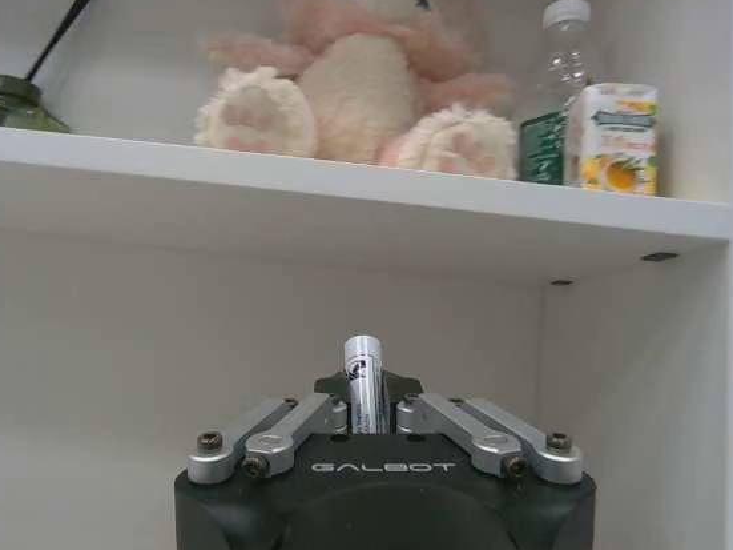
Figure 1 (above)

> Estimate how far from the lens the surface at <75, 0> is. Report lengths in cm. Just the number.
48.9
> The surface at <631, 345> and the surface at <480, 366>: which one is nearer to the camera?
surface at <631, 345>
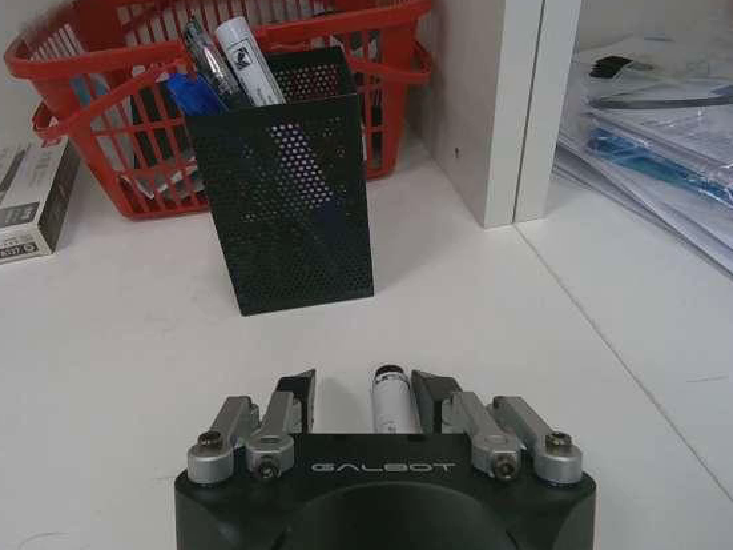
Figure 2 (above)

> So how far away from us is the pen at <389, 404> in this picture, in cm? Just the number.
20.0
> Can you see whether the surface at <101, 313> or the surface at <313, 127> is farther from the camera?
surface at <101, 313>
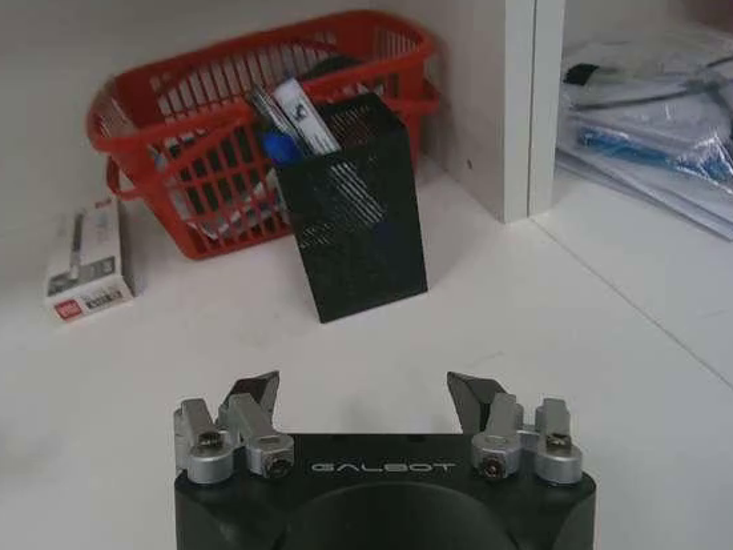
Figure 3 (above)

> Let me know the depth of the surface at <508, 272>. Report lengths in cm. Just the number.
33.7
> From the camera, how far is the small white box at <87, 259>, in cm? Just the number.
38.9
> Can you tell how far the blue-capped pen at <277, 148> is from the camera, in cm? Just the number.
25.1
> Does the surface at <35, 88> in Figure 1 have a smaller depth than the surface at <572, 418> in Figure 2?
nope
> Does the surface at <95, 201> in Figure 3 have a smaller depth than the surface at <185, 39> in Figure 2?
nope
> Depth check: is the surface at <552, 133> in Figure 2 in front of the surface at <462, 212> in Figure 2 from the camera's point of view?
yep
